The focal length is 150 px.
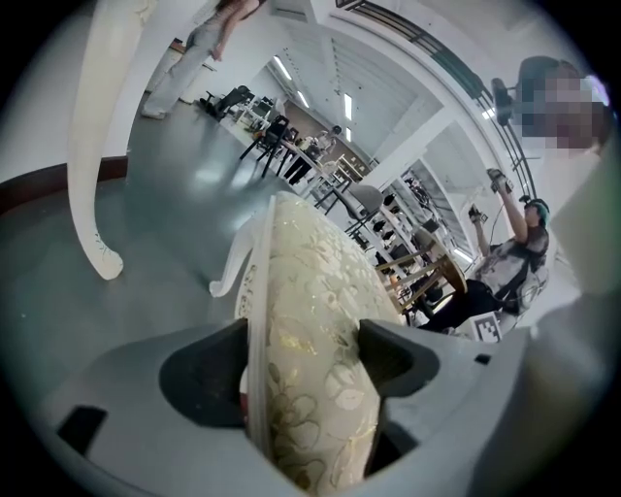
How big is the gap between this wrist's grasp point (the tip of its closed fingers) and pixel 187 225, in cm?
66.4

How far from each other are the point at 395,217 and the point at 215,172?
2.055 metres

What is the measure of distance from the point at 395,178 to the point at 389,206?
2.570 ft

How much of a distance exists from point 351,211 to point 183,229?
4.012ft

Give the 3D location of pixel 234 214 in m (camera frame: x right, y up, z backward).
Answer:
(-0.429, 0.199, -0.772)

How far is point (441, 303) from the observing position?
162.0 centimetres

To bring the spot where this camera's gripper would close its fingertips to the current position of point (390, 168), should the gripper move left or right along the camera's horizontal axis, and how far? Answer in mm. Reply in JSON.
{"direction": "right", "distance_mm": 954}

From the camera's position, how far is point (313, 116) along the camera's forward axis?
426.0 cm

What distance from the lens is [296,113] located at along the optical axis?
4245mm

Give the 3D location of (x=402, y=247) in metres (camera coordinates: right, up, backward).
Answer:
(1.815, 0.035, -2.595)

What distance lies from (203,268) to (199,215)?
0.933 feet

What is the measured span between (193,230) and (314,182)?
205.5cm

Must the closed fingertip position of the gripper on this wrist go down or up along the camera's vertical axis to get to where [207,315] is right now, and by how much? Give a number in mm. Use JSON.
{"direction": "down", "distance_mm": 152}

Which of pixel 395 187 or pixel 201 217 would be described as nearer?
pixel 201 217

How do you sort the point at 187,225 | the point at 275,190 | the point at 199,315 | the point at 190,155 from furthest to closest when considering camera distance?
the point at 275,190 → the point at 190,155 → the point at 187,225 → the point at 199,315

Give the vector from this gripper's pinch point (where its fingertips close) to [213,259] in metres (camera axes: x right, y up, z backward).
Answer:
(-0.382, 0.011, -0.404)

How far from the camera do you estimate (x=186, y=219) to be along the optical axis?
0.513 metres

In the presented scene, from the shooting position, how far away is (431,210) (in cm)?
164.8

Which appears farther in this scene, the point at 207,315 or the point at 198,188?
the point at 198,188

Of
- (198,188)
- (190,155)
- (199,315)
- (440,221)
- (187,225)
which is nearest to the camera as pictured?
(199,315)

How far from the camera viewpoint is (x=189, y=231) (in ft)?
1.627

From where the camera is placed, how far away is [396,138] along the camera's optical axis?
2.769m

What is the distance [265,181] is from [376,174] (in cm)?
129.1

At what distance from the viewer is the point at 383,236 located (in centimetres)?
255.4

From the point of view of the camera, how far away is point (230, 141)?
1.560 m

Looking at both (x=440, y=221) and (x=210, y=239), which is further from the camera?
(x=440, y=221)

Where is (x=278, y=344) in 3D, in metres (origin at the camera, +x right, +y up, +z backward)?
(-0.016, -0.050, -0.068)
